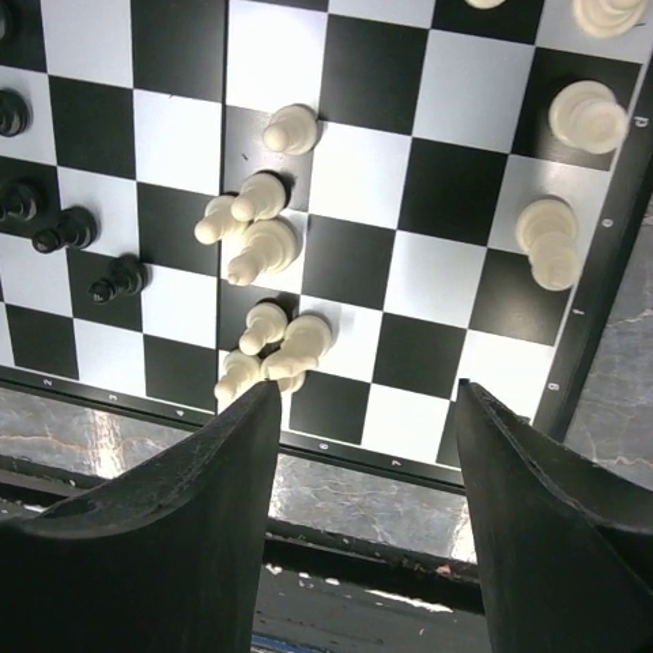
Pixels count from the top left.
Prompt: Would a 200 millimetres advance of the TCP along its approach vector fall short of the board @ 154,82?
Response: No.

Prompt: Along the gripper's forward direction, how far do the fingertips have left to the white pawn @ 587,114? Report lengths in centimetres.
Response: The approach depth from the fingertips to the white pawn @ 587,114 is about 4.9 centimetres.

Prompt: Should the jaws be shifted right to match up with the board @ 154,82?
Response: No.

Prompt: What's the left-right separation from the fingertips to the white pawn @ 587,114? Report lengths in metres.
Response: Measured sideways from the fingers, the position of the white pawn @ 587,114 is 0.055 metres right.

